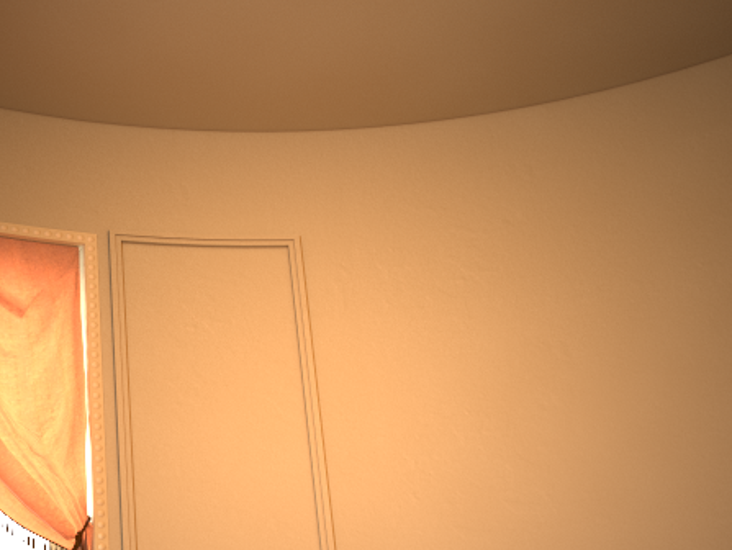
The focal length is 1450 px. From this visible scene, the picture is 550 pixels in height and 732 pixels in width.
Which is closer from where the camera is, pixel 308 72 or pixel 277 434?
pixel 277 434

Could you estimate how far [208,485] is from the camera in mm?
4780

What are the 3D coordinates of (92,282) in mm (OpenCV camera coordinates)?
(-957, 25, 5051)

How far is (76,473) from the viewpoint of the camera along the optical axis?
4.67 meters

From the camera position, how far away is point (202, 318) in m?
5.11

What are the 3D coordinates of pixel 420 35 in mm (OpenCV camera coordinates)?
(187, -843, 5230)

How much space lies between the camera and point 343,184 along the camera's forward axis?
5.52 metres

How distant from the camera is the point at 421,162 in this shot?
558cm

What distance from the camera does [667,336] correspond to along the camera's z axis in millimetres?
5093

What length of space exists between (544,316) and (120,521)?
1.67 m

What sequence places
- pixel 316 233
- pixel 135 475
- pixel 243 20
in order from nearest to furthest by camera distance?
pixel 135 475
pixel 243 20
pixel 316 233

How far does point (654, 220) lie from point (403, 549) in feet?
5.02

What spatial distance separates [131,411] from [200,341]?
379 millimetres

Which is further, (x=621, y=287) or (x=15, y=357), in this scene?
(x=621, y=287)

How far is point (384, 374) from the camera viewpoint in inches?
201

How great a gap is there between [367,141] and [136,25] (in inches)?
41.8

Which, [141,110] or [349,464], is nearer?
[349,464]

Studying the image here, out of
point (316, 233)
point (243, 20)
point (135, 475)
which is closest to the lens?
point (135, 475)

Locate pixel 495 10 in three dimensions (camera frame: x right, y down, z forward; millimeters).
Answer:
(446, -914, 5171)

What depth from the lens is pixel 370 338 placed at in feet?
17.0

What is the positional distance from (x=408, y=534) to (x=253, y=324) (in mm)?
941

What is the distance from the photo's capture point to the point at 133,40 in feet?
16.6

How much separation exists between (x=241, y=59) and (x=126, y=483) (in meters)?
1.58
